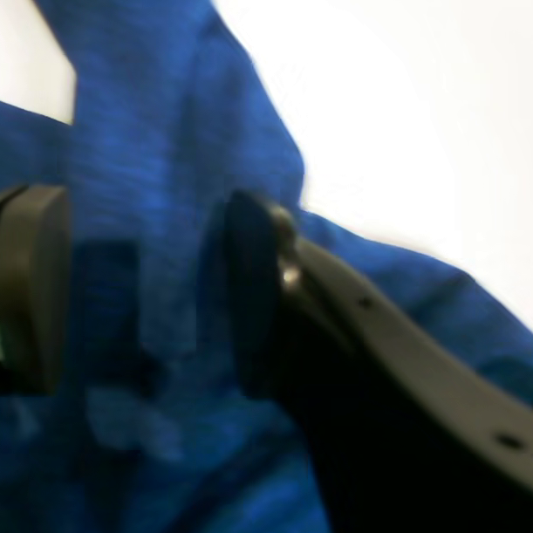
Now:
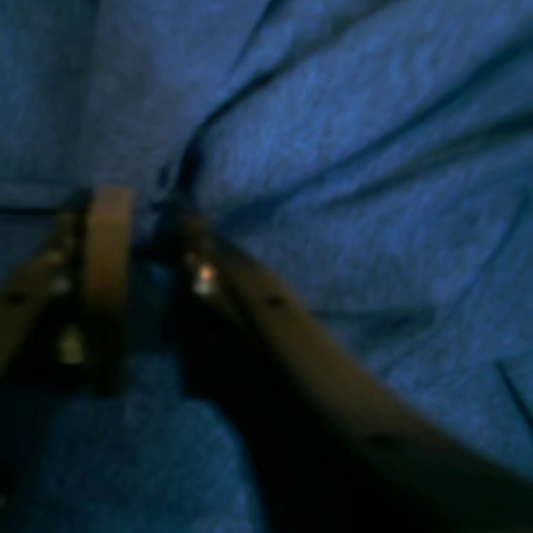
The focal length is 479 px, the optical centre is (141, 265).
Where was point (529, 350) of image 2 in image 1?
out of view
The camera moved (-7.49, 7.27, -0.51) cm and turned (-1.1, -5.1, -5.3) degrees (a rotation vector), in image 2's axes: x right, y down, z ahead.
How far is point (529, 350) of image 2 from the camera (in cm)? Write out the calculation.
Match in image 1: out of view, so can't triangulate
Depth by eye ~ 13.0 cm
